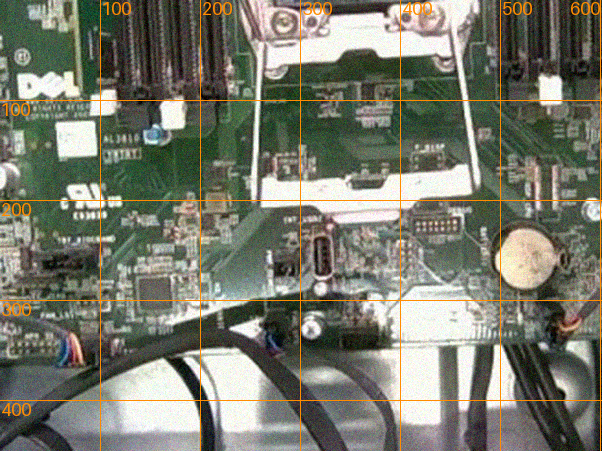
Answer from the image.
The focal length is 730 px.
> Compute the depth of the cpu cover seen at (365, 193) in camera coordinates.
23.7 centimetres
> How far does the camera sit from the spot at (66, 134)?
24.6 centimetres
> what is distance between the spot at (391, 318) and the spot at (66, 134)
12.3 centimetres
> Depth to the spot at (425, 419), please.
26.6 centimetres
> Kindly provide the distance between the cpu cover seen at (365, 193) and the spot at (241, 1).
7.2 centimetres
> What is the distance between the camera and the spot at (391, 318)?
24.6 centimetres
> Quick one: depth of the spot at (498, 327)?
24.2 centimetres
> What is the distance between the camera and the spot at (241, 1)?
21.8 centimetres
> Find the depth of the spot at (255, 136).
23.6 centimetres
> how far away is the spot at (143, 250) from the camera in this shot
25.1 centimetres
